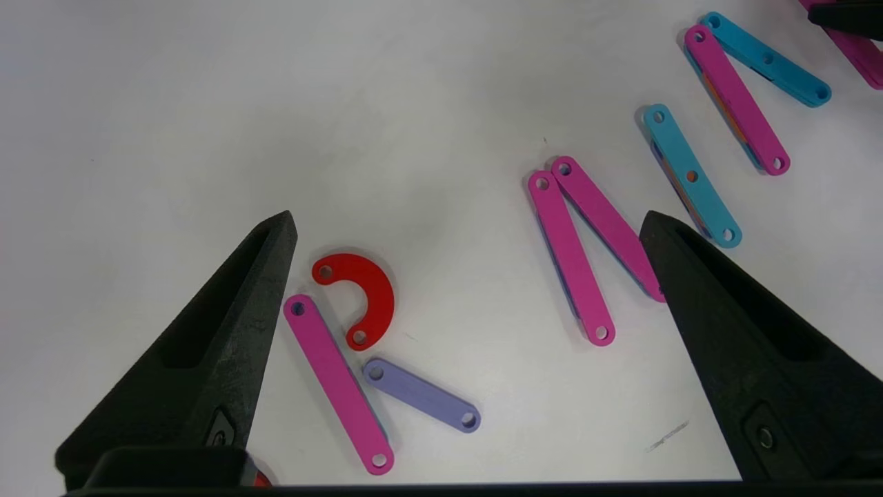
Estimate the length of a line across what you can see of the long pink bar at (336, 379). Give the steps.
Physical size ≈ 13.1 cm
Opposite edges: (292, 297), (386, 471)
Size in the image = √((386 - 292)² + (471 - 297)²) = 198 px
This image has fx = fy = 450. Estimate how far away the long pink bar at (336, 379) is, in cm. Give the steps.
Distance from the camera = focal length · physical size / size in the image = 450 · 13.1 / 198 = 29.8 cm
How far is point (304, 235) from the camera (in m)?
0.310
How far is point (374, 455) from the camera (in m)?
0.292
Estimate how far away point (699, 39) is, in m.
0.339
